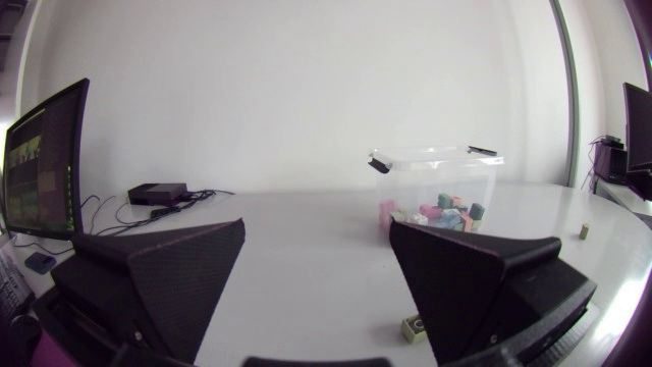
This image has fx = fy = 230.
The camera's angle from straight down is 74 deg.
